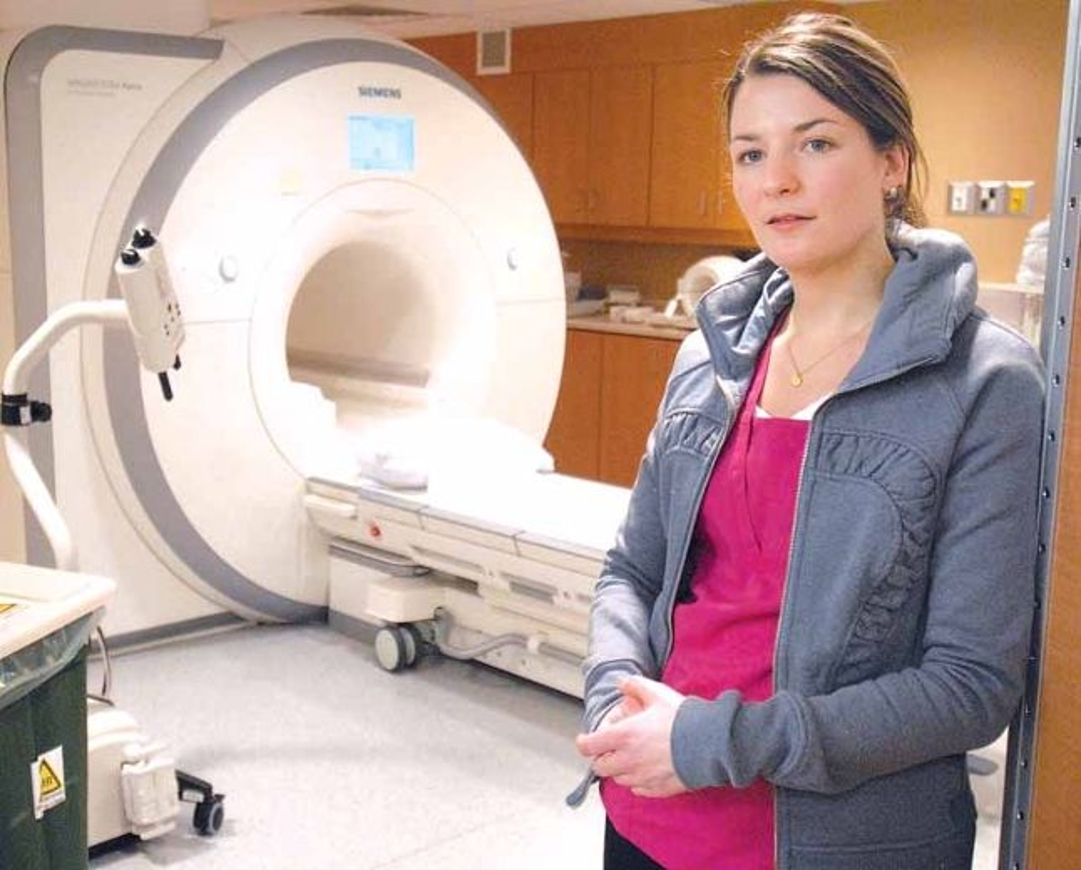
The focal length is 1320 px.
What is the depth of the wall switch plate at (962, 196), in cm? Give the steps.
Endpoints: (962, 181), (962, 215)
Actual size ≈ 12.3 cm
Size in the image = 215 - 181 = 34 px
Depth = focal length * actual size / size in the image = 1320 * 12.3 / 34 = 477.5 cm
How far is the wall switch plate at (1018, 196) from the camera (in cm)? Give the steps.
Endpoints: (1020, 180), (1020, 215)
Actual size ≈ 12.1 cm
Size in the image = 215 - 180 = 35 px
Depth = focal length * actual size / size in the image = 1320 * 12.1 / 35 = 456.3 cm
